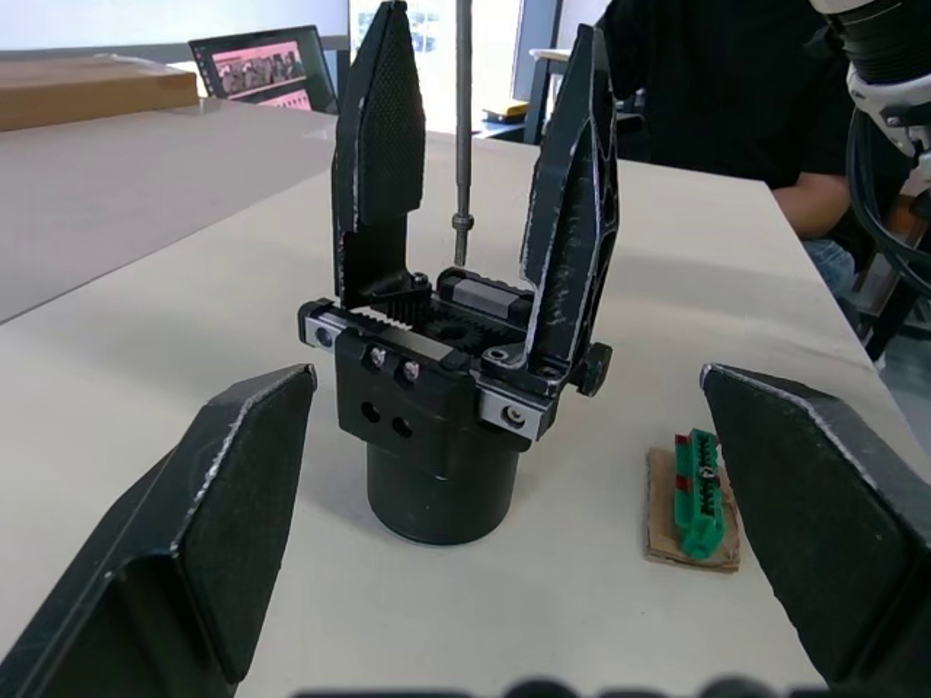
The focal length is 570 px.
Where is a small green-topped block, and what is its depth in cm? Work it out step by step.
Pixel: (700, 508)
Edge pixels: (675, 496), (720, 492)
Size in pixels = sqrt((720 - 675)**2 + (496 - 492)**2) = 45 px
Physical size ~ 1.4 cm
Distance = focal length * physical size / size in pixels = 570 * 1.4 / 45 = 17.7 cm
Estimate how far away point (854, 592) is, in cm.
6.4
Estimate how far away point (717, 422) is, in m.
0.10
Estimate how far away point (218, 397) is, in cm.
7.9
